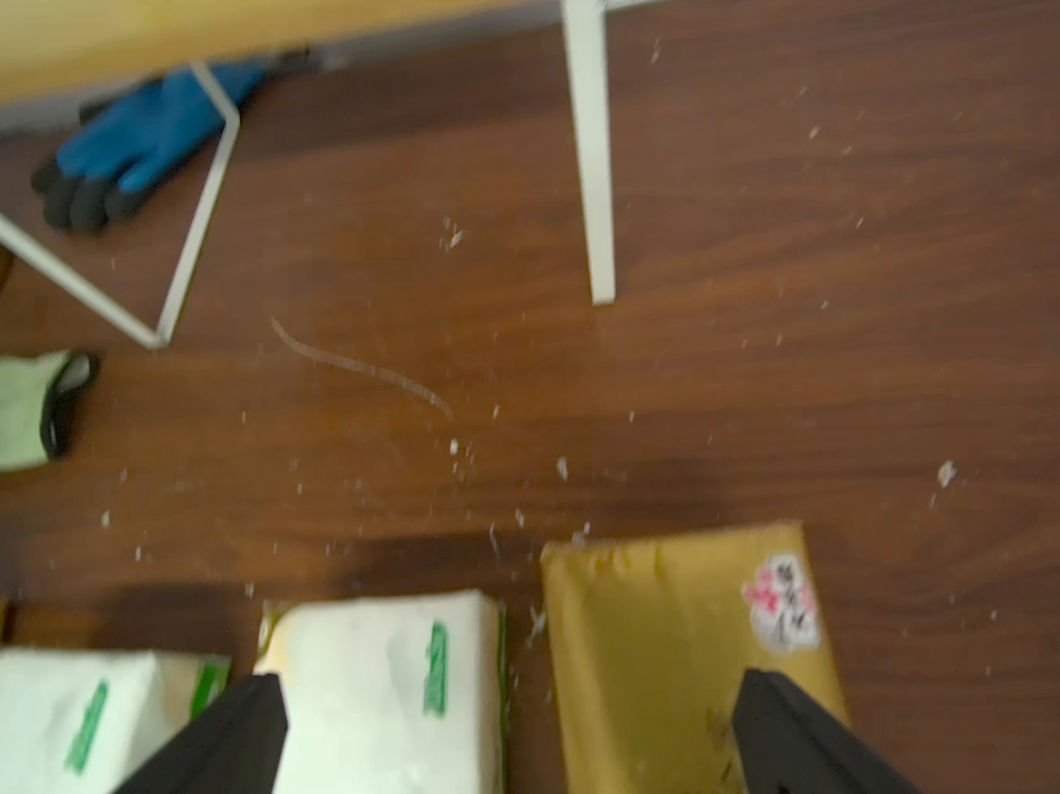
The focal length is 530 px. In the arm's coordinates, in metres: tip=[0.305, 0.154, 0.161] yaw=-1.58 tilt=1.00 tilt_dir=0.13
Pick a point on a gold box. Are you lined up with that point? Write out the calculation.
Gold box: at (649, 665)
Where the gripper would land if lowered straight down: (555, 719)
Gap right in the image ≈ 0.028 m
Gap up in the image ≈ 0.012 m
Image right, in the arm's axes = (cos(yaw), sin(yaw)) = (cos(-1.58), sin(-1.58)) = (-0.009, -1.000)
Image up, in the arm's axes = (-sin(yaw), cos(yaw)) = (1.000, -0.009)
Move = gap right × image right + gap up × image up = 0.028 × (-0.009, -1.000) + 0.012 × (1.000, -0.009) = (0.012, -0.028) m
New position = tip + move = (0.305, 0.154) + (0.012, -0.028) = (0.317, 0.126) m
Length of the move = √(0.012² + (-0.028)²) = 0.030 m
Lined up (within 0.02 m)? 0.030 ≥ 0.02, so no
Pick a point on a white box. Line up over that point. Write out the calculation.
White box: at (387, 707)
Where the gripper would land if lowered straight down: (555, 719)
Gap right in the image ≈ -0.057 m
Gap up in the image ≈ 0.002 m
Image right, in the arm's axes = (cos(yaw), sin(yaw)) = (cos(-1.58), sin(-1.58)) = (-0.009, -1.000)
Image up, in the arm's axes = (-sin(yaw), cos(yaw)) = (1.000, -0.009)
Move = gap right × image right + gap up × image up = -0.057 × (-0.009, -1.000) + 0.002 × (1.000, -0.009) = (0.003, 0.057) m
New position = tip + move = (0.305, 0.154) + (0.003, 0.057) = (0.308, 0.211) m
Length of the move = √(0.003² + 0.057²) = 0.057 m
Lined up before moving (within 0.02 m)? 0.057 ≥ 0.02, so no
